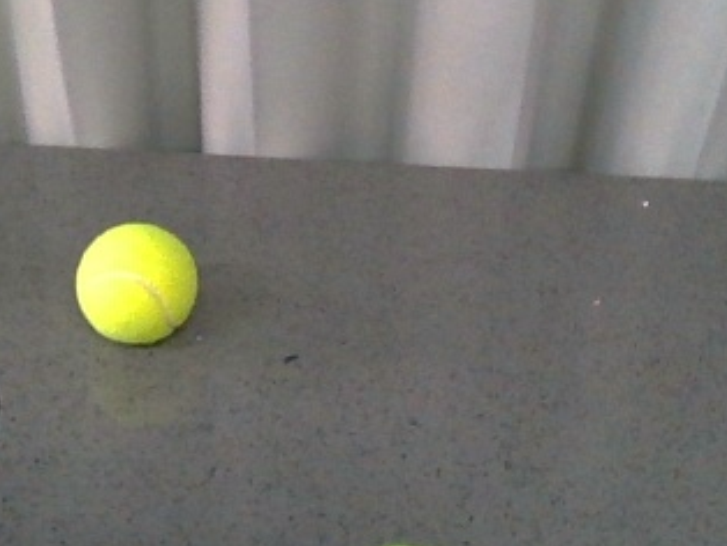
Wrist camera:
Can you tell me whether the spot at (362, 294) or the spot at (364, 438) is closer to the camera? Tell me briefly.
The spot at (364, 438), I think.
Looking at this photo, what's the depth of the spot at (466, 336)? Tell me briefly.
About 55.0cm from the camera.
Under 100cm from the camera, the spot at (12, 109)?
Yes.
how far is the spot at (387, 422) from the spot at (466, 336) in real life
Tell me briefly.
About 8.6cm, straight-line.
